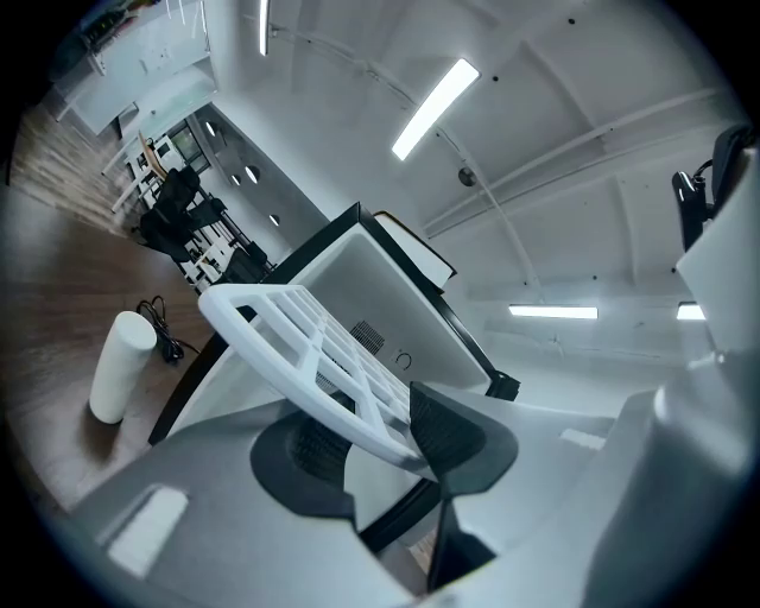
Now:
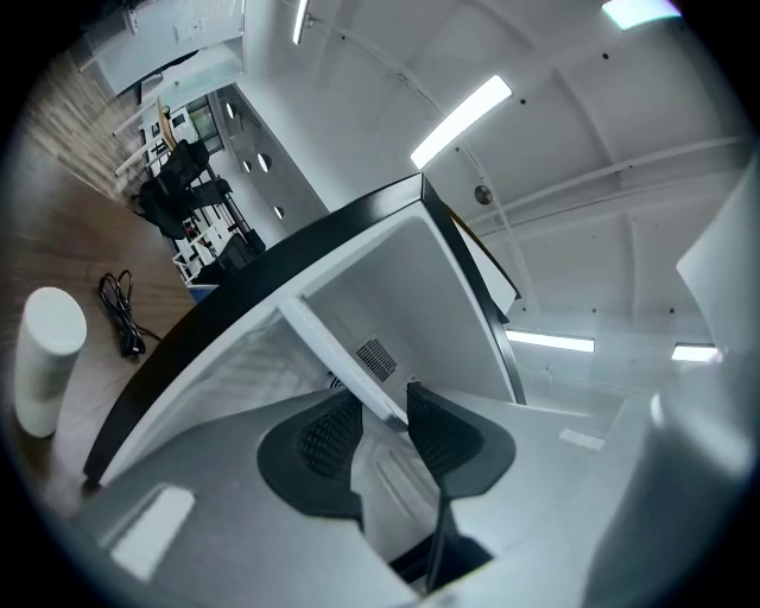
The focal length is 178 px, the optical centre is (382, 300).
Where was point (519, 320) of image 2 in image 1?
[521, 294]
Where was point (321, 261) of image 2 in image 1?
[302, 271]
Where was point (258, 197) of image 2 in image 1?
[252, 209]
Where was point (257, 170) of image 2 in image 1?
[246, 182]
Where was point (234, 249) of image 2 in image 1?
[238, 263]
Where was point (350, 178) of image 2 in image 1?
[338, 178]
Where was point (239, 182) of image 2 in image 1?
[231, 196]
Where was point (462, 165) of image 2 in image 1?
[444, 150]
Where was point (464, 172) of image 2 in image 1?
[447, 157]
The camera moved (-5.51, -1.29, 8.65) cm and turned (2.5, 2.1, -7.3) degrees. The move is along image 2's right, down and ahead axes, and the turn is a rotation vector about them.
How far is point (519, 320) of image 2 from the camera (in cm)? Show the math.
Match in image 1: (521, 294)
Lens distortion: too large to triangulate
Depth by eye ~ 252.5 cm
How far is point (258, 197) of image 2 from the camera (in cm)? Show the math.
Match in image 1: (252, 209)
Lens distortion: too large to triangulate
Depth by eye ~ 290.5 cm
